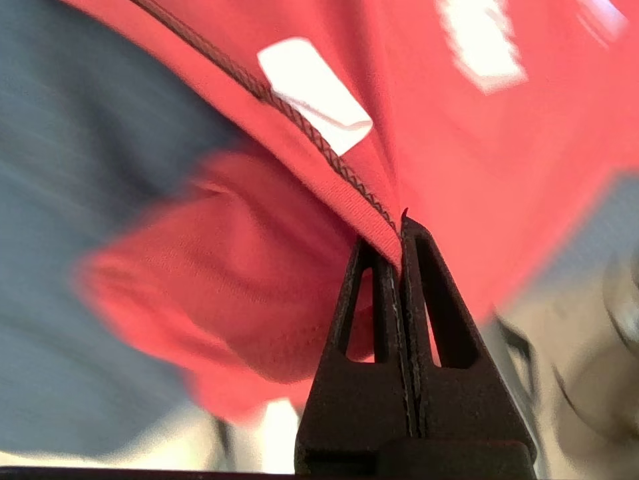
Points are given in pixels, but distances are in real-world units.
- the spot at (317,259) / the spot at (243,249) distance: 0.03 metres
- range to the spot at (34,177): 0.16 metres
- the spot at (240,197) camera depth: 0.16 metres
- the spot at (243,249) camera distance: 0.16 metres
